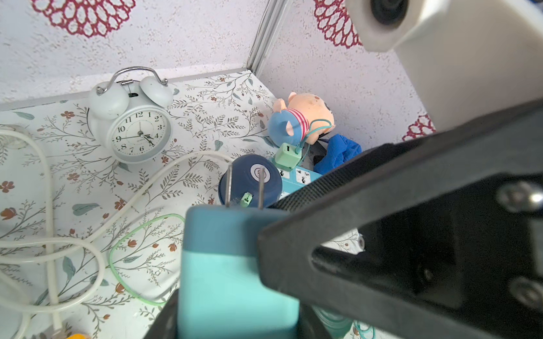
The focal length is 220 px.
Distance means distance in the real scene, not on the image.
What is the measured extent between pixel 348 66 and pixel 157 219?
54.1cm

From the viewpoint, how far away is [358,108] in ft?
1.936

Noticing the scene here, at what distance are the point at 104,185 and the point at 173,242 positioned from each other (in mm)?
134

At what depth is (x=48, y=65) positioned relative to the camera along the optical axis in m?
0.329

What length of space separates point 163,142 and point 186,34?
0.289 metres

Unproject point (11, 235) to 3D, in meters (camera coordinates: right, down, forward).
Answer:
(-0.314, 0.075, 0.219)

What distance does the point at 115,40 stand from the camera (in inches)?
15.06

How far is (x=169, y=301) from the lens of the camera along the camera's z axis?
7.7 centimetres

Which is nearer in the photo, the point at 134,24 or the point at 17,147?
the point at 17,147

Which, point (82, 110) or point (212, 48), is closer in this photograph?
point (82, 110)

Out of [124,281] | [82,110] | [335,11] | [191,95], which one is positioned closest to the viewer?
[124,281]

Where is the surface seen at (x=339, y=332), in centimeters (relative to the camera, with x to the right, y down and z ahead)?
(2.1, 4.7, 7.0)

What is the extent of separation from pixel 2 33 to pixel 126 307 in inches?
15.88

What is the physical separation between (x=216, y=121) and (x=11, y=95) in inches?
13.91

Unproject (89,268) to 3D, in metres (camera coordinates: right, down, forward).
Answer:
(-0.226, 0.115, 0.239)

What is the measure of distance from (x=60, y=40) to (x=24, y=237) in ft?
0.985

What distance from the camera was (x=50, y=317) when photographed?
0.658ft

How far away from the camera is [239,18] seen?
1.850 feet

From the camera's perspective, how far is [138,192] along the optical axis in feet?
1.031

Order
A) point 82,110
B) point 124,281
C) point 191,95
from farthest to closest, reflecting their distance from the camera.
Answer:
point 191,95 → point 82,110 → point 124,281

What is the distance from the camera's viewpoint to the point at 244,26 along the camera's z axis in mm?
593

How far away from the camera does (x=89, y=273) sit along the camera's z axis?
23.6 centimetres

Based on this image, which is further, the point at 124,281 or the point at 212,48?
the point at 212,48
